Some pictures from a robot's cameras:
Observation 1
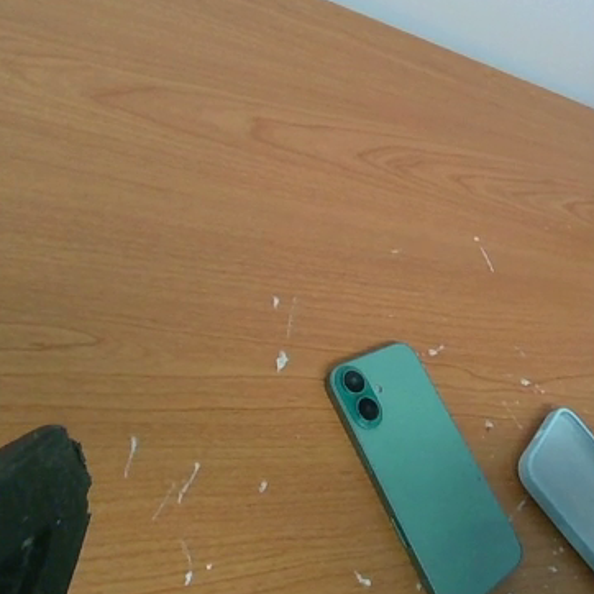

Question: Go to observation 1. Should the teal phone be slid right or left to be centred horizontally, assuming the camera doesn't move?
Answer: left

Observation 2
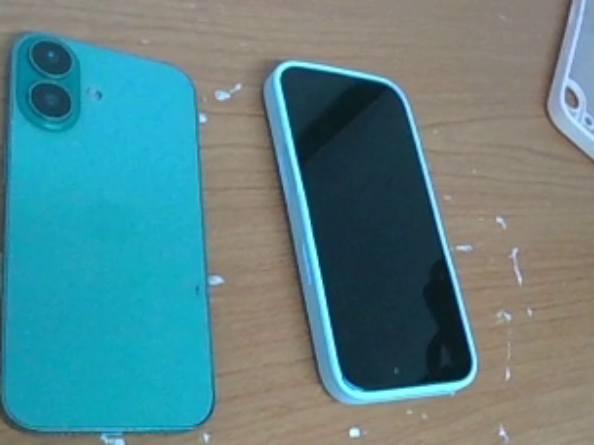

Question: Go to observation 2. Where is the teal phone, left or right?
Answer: left

